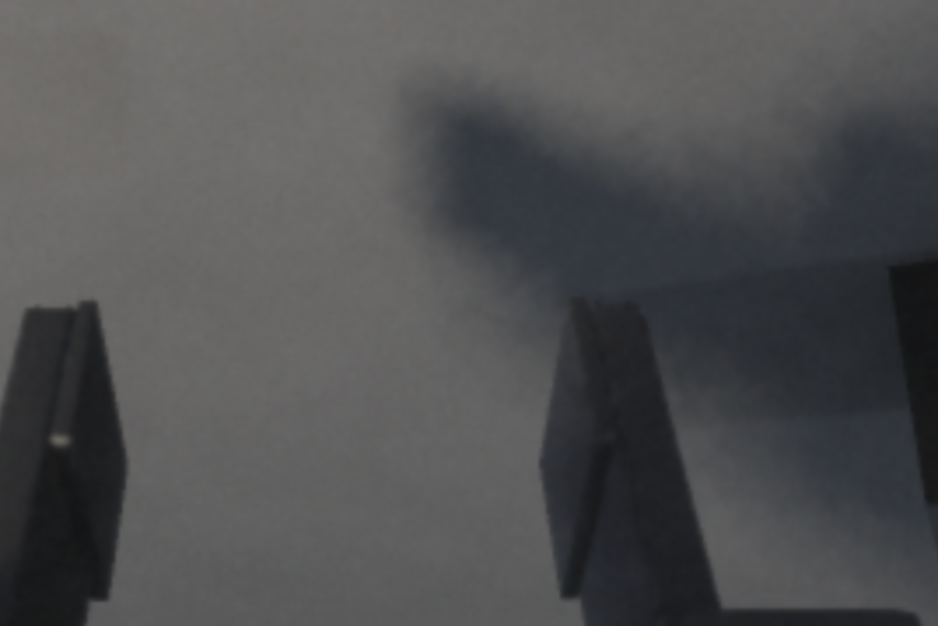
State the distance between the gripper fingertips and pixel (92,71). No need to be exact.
Estimated at 6 centimetres.
